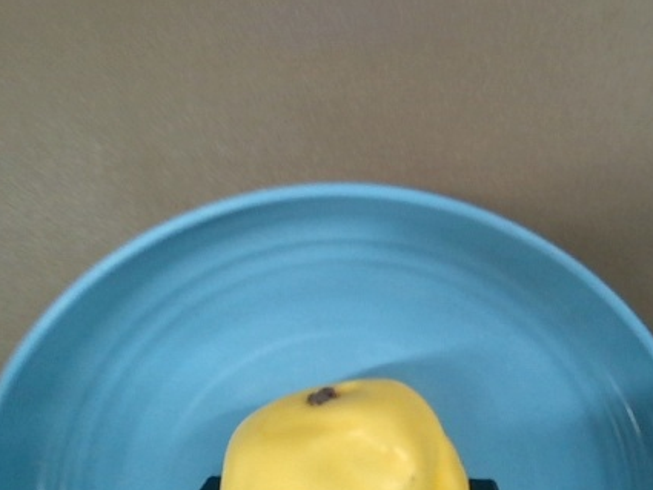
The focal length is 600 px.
Prompt: How far into the scene is the point at column 85, row 99, counting from the camera?
(A) 18 centimetres
(B) 35 centimetres
Response: A

Prompt: I'm wondering how far the point at column 285, row 475 is from the point at column 601, row 232.
(A) 11 centimetres
(B) 21 centimetres
Response: A

Prompt: How far is the point at column 188, row 65 to the point at column 348, row 180?
(A) 10 centimetres
(B) 37 centimetres
(C) 20 centimetres
(D) 6 centimetres
Response: D

Prompt: What distance is the point at column 601, row 232 from the camera at?
(A) 16 centimetres
(B) 30 centimetres
Response: A

